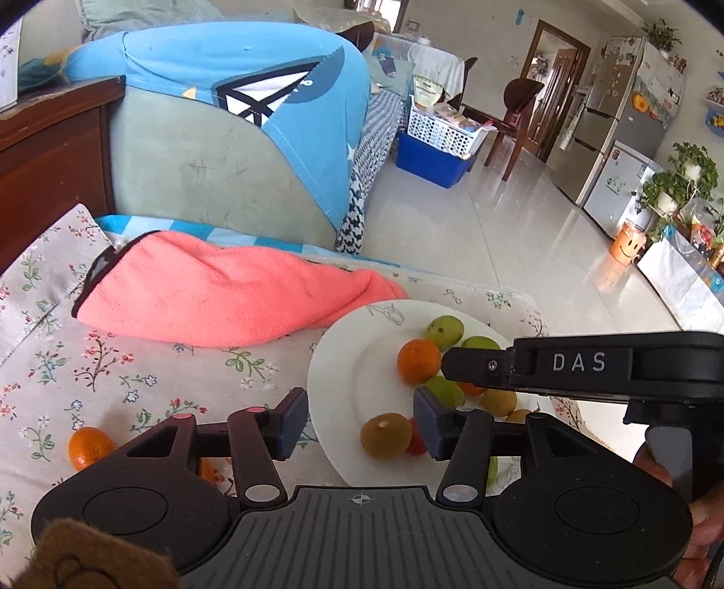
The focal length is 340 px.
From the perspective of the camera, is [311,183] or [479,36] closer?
[311,183]

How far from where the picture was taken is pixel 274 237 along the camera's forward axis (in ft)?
1.245

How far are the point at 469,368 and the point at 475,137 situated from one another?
156.0 cm

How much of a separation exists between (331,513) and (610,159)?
10.173ft

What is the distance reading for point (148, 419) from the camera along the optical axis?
0.179m

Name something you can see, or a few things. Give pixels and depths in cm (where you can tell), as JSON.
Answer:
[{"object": "floral cushion", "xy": [54, 363]}, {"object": "white plate", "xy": [353, 363], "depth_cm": 24.7}, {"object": "round brown fruit", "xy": [386, 435], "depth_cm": 18.6}]

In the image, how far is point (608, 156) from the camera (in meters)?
2.034

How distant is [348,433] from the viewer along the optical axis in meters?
0.202

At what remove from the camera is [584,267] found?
4.741ft

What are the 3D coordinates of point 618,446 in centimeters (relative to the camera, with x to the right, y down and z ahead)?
(68.6, 35.6, 66.7)

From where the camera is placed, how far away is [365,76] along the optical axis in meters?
0.276

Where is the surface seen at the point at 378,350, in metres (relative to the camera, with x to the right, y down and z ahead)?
(0.012, 0.029, 0.265)

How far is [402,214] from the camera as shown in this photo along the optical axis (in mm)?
1248

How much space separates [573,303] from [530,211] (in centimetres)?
91.4

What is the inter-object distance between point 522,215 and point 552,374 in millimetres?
1860

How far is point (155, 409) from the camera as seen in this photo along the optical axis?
18.6cm

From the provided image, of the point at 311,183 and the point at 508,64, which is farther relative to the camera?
the point at 508,64

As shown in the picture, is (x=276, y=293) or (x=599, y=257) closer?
(x=276, y=293)
